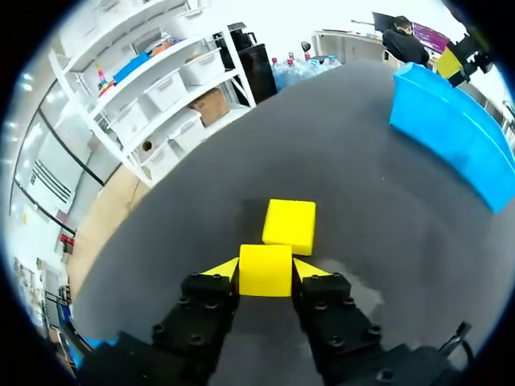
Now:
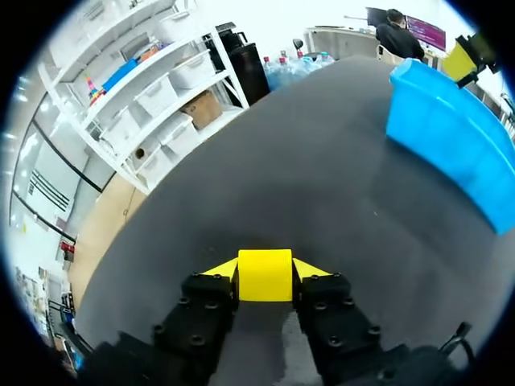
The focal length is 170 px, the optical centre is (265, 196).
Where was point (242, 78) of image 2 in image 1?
[250, 78]
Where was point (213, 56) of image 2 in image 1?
[223, 55]
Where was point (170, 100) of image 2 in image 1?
[179, 95]
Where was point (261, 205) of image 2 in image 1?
[286, 174]
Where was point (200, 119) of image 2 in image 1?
[208, 116]
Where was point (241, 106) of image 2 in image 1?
[248, 105]
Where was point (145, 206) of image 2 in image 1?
[164, 181]
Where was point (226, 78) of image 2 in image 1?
[235, 77]
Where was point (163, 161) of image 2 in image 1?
[169, 155]
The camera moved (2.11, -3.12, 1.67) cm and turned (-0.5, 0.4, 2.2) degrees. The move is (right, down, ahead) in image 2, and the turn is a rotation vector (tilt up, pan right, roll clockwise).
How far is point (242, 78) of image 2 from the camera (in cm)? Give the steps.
In image 1: (250, 78)
Lens distortion: too large to triangulate
Depth: about 121.9 cm
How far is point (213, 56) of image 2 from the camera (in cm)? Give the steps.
In image 1: (223, 55)
Lens distortion: too large to triangulate
Depth: about 100.5 cm
